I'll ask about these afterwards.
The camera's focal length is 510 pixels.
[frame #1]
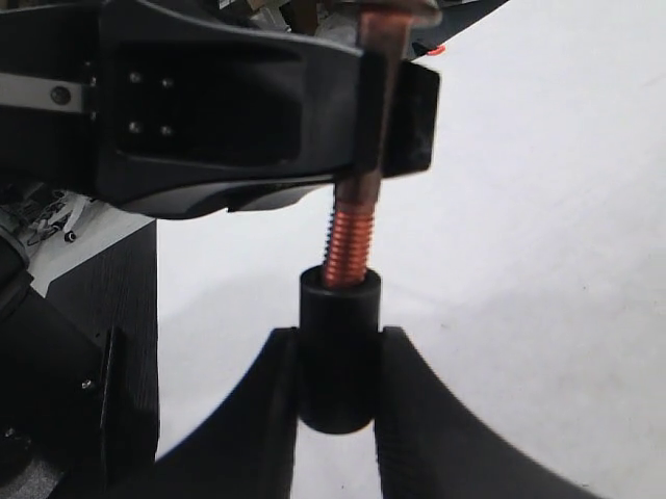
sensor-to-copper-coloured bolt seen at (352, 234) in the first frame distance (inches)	3.9
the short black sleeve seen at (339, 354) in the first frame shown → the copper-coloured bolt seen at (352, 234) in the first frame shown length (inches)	1.0
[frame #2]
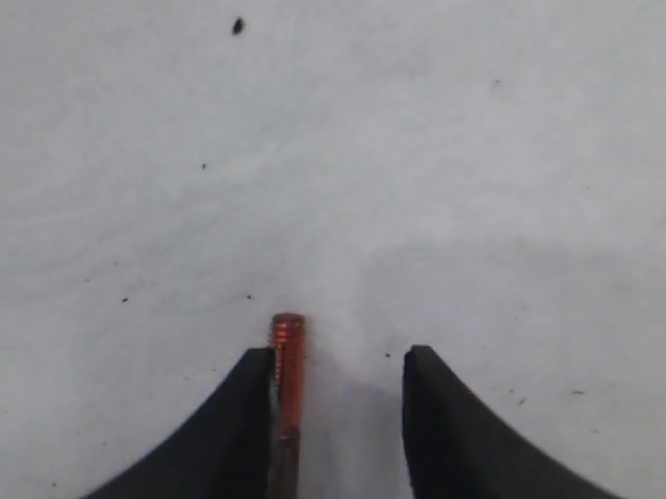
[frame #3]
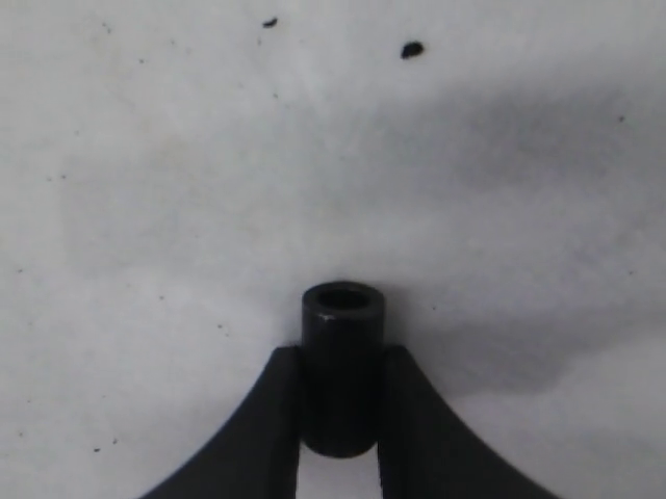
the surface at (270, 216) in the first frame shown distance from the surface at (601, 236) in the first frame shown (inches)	11.7
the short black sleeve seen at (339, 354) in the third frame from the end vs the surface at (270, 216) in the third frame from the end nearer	short black sleeve seen at (339, 354) in the third frame from the end
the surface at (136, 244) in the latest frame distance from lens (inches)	4.5
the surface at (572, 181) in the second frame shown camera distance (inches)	5.3
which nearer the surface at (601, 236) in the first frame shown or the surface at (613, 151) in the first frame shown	surface at (601, 236) in the first frame shown
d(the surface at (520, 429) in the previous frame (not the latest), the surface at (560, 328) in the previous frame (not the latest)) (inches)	1.2
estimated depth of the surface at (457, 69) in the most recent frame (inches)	4.0
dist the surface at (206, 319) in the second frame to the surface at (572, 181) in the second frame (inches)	4.1
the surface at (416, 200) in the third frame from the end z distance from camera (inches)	16.4
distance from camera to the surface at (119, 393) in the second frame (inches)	5.5
